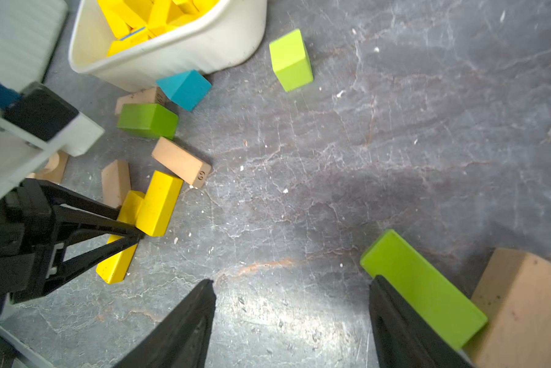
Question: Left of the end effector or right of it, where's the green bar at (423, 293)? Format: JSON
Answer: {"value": "right"}

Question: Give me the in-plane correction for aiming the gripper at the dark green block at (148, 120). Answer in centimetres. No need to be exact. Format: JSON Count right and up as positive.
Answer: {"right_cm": -16, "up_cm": 4}

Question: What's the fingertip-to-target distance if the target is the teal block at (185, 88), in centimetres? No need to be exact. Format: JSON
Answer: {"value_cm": 22}

